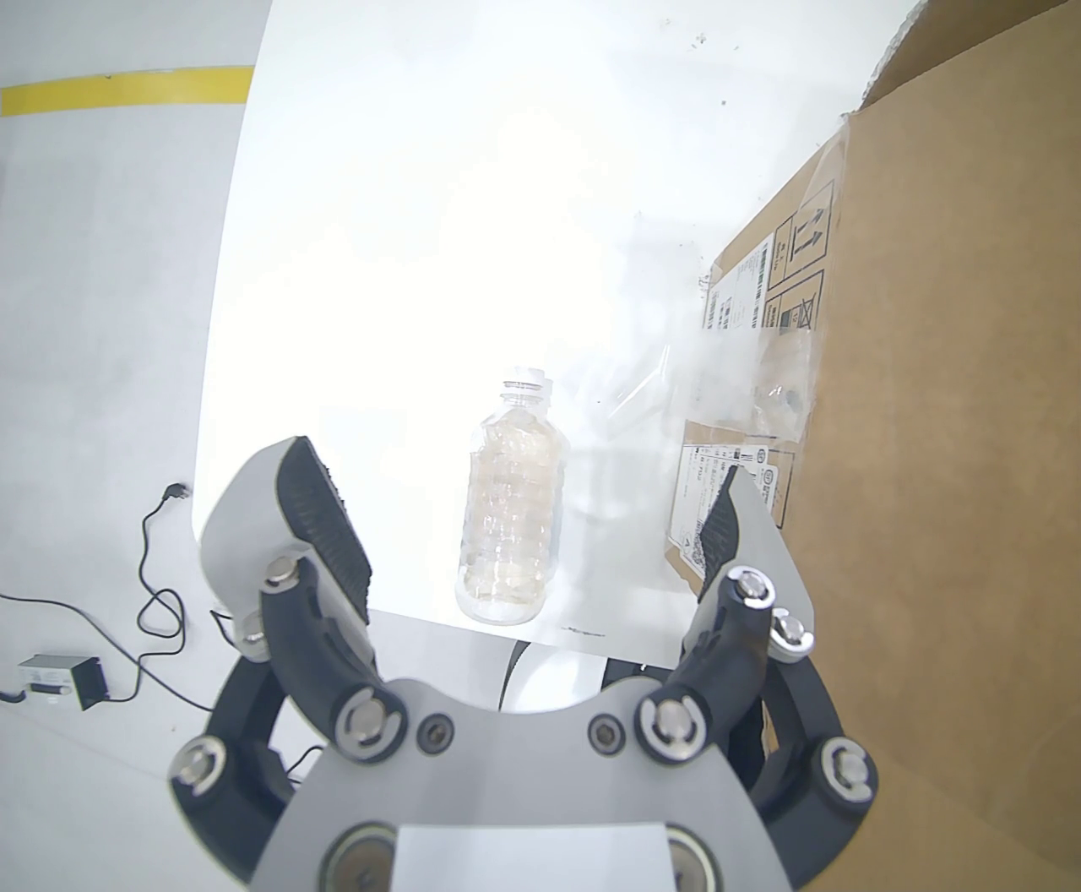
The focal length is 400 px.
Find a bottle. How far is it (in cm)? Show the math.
Location: (516, 475)
Edge pixels: (468, 490), (556, 501)
Span in pixels = √((556 − 468)² + (501 − 490)²) = 89 px
Actual span ≈ 5.8 cm
Depth = focal length × actual span ÷ span in pixels = 400 × 5.8 ÷ 89 = 26.1 cm
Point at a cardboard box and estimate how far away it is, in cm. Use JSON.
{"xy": [932, 506], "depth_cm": 10.6}
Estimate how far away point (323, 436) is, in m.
0.286
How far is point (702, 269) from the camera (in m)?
0.250
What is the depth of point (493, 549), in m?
0.258
